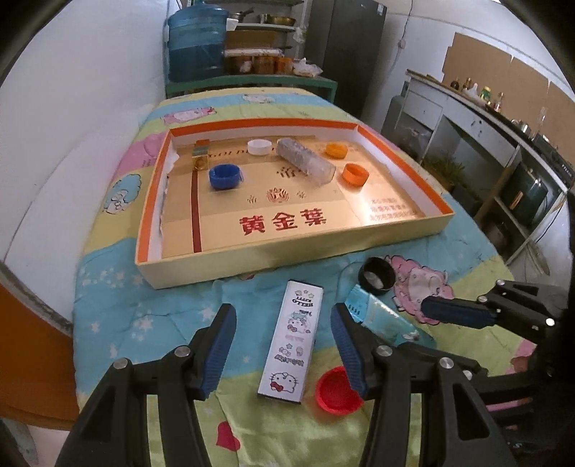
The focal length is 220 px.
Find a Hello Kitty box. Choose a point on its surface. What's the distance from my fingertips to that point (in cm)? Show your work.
Where the fingertips would meet: pixel (284, 308), depth ≈ 13.1 cm
Hello Kitty box: pixel (291, 341), depth ≈ 12.1 cm
Ahead = object depth - fingertip depth = 12.1 - 13.1 = -1.0 cm
Right of the fingertips ≈ 0.4 cm
Down from the fingertips ≈ 1.8 cm
Distance = √(ahead² + right² + down²) = √((-1.0)² + 0.4² + 1.8²) = 2.1 cm
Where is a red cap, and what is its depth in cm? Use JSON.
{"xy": [336, 391], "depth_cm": 11.0}
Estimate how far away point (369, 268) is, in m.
0.164
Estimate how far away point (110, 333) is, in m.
0.111
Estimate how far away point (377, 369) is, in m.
0.070
